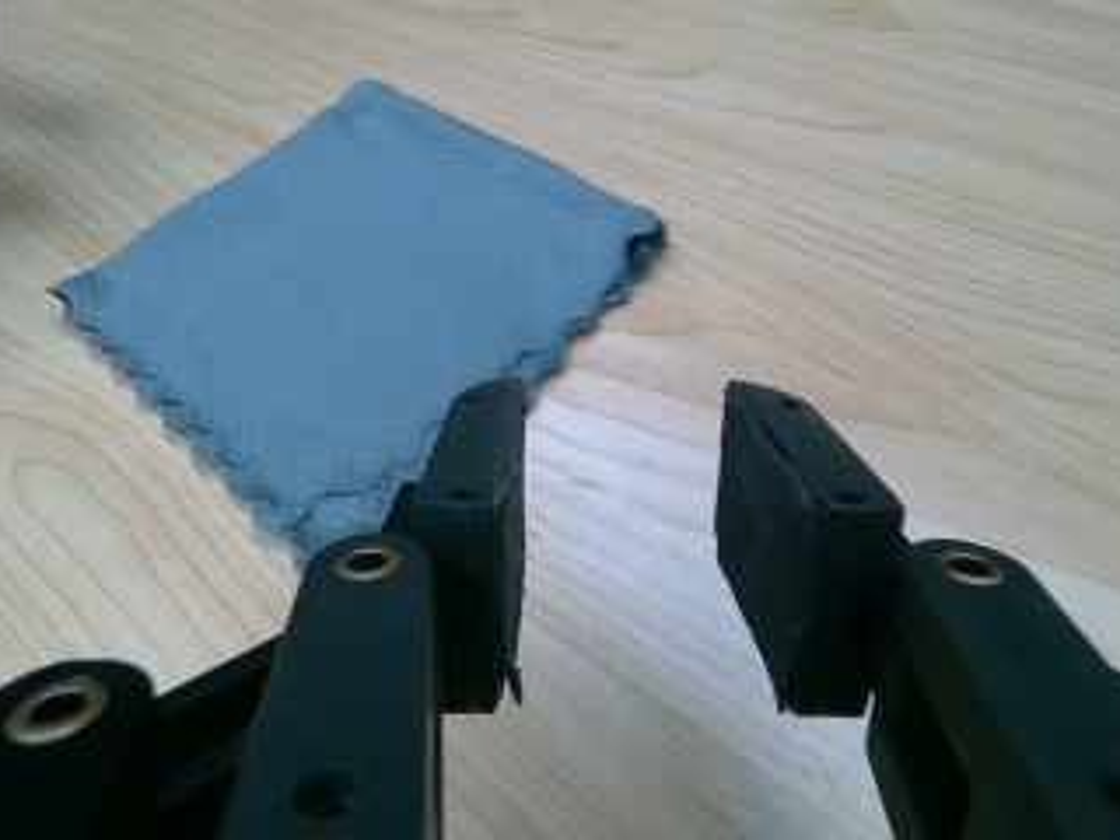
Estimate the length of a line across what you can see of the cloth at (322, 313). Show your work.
True size ≈ 12.2 cm
Opposite edges: (184, 433), (515, 147)
Size in the image = √((515 - 184)² + (433 - 147)²) = 437 px
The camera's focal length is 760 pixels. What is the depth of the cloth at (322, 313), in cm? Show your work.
Depth = focal length × true size / size in the image = 760 × 12.2 / 437 = 21.2 cm
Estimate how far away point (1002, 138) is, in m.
0.222
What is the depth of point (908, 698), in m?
0.067
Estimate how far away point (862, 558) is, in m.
0.070
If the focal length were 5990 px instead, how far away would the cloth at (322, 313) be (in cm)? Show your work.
Depth = focal length × true size / size in the image = 5990 × 12.2 / 437 = 167.2 cm
